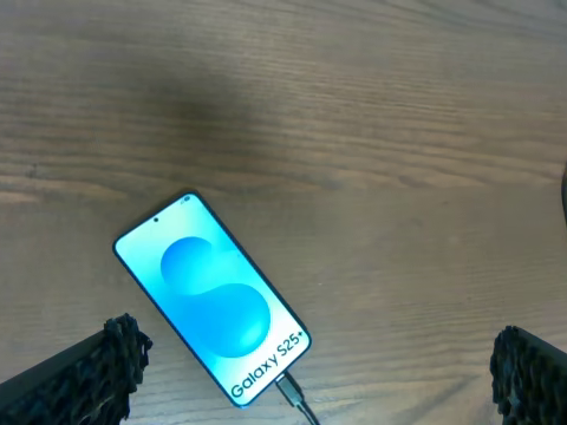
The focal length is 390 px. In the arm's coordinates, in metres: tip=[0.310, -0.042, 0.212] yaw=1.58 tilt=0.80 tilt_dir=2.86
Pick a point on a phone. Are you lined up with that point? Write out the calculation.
Phone: at (216, 305)
Going straight down, the gripper lands at: (236, 336)
Gap right in the image ≈ -0.016 m
Gap up in the image ≈ 0.023 m
Image right, in the arm's axes = (cos(yaw), sin(yaw)) = (cos(1.58), sin(1.58)) = (-0.009, 1.000)
Image up, in the arm's axes = (-sin(yaw), cos(yaw)) = (-1.000, -0.009)
Move = gap right * image right + gap up * image up = -0.016 * (-0.009, 1.000) + 0.023 * (-1.000, -0.009) = (-0.023, -0.016) m
New position = tip + move = (0.310, -0.042) + (-0.023, -0.016) = (0.287, -0.058) m
Distance to move = sqrt((-0.023)^2 + (-0.016)^2) = 0.028 m
Lined up (within 0.02 m)? 0.028 >= 0.02, so no
